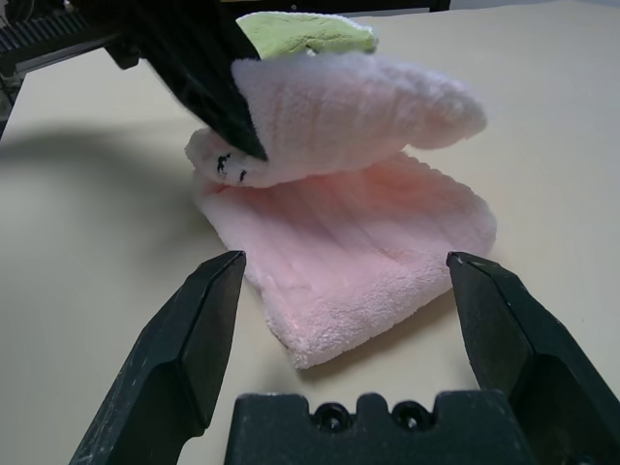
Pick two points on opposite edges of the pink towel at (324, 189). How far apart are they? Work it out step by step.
Actual span ≈ 12.6 cm
Edge pixels: (227, 246), (475, 101)
Apparent span = √((475 - 227)² + (246 - 101)²) = 287 px
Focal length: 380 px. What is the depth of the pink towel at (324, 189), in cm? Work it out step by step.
Depth = focal length × actual span / apparent span = 380 × 12.6 / 287 = 16.7 cm
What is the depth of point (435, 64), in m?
0.505
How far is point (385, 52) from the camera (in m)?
0.549
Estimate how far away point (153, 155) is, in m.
0.288
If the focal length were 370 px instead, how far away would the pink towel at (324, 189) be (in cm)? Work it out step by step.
Depth = focal length × actual span / apparent span = 370 × 12.6 / 287 = 16.2 cm
